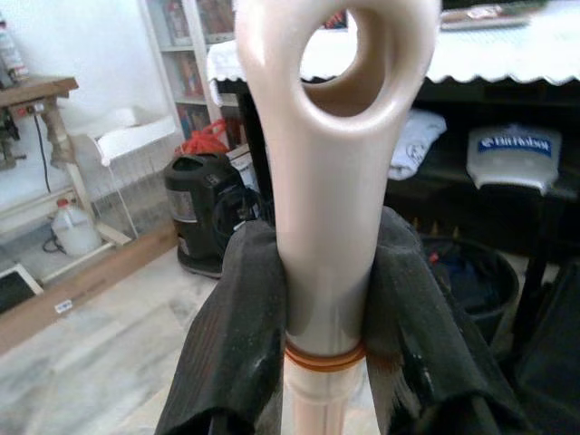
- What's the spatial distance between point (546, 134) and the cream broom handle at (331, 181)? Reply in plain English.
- Roughly 968 mm in a straight line.
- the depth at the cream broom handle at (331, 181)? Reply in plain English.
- I'd say 63 mm.
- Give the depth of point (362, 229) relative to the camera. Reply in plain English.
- Its depth is about 70 mm.
